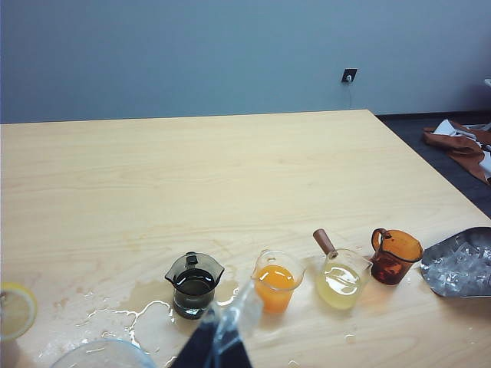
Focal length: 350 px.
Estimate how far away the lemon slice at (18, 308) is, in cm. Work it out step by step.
Real size ≈ 4.6 cm
Edges: (18, 284), (20, 336)
Size in pixels = √((20 - 18)² + (336 - 284)²) = 52 px
Distance from the camera = focal length · real size / size in pixels = 350 · 4.6 / 52 = 31.0 cm
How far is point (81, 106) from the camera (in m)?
1.71
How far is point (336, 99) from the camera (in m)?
2.32
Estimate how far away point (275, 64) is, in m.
1.98
